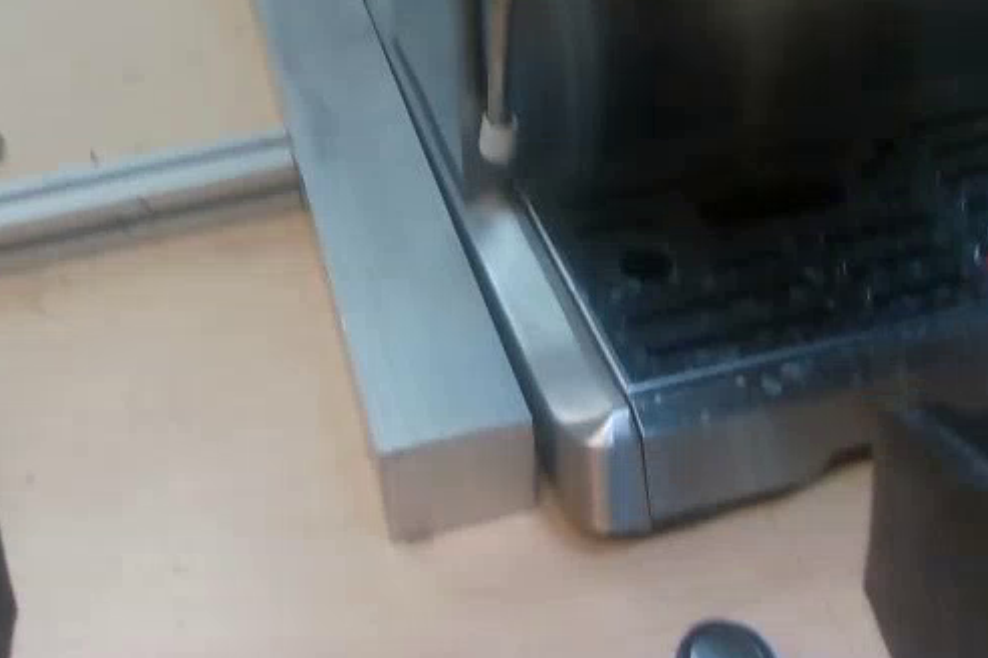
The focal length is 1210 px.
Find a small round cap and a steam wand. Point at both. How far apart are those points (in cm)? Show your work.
Small round cap: at (725, 654), depth ≈ 30.2 cm
Steam wand: at (501, 43), depth ≈ 41.4 cm
Difference across the image ≈ 17.5 cm
Depth difference = 41.4 − 30.2 = 11.2 cm
Total distance = √(difference across the image² + depth difference²) = √(17.5² + 11.2²) = 20.8 cm
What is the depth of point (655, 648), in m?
0.378
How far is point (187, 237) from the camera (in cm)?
54.0
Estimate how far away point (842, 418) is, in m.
0.392
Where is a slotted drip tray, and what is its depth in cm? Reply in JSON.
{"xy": [822, 281], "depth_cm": 41.4}
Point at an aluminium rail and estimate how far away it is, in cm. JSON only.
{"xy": [380, 303], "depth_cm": 42.9}
